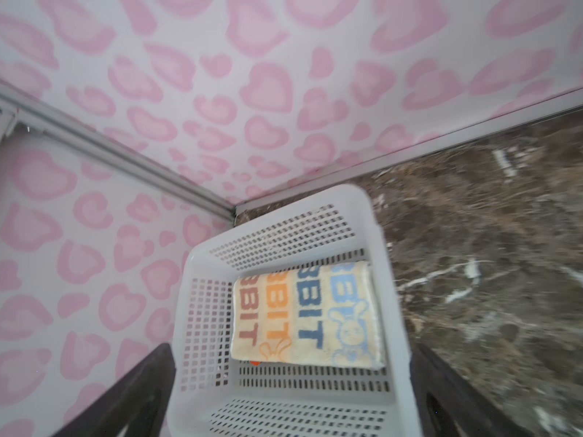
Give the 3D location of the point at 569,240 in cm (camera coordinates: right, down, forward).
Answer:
(27.9, 2.1, 24.9)

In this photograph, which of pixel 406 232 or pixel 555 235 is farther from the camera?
pixel 406 232

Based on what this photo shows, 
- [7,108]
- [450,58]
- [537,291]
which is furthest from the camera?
[7,108]

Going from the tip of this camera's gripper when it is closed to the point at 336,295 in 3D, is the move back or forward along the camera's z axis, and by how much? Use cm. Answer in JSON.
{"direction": "forward", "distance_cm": 24.6}

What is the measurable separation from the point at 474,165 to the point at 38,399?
643 mm

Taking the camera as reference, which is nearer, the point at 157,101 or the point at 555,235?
the point at 555,235

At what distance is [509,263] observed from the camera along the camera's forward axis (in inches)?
10.62

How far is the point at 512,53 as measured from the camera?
26.6 centimetres

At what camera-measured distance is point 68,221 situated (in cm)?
37.7

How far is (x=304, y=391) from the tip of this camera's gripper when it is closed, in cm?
31.0

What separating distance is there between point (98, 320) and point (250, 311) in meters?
0.239

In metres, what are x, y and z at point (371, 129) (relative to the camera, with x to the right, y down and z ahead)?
(0.120, -0.125, 0.371)

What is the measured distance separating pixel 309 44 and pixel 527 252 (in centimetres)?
31.5

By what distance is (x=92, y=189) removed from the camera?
0.408 m

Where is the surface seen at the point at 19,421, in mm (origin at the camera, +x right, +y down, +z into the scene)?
(-346, 241, 306)

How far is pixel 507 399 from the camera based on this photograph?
23.9cm

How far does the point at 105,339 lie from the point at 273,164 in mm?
389

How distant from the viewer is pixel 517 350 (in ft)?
0.806

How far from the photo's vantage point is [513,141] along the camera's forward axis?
30.4 cm

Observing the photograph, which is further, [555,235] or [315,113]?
[315,113]

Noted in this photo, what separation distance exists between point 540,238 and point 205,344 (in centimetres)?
47.4

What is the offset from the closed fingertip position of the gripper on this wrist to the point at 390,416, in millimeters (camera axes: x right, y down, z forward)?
(108, 148, 170)

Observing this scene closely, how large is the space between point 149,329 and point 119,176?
10.51 inches

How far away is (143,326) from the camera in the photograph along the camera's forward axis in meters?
0.439

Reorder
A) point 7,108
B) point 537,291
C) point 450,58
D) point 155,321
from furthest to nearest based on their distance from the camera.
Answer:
point 155,321 > point 7,108 > point 450,58 > point 537,291

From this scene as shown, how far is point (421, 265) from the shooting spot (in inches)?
12.53

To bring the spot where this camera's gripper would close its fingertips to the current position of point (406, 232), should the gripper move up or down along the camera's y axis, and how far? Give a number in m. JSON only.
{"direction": "up", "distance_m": 0.033}
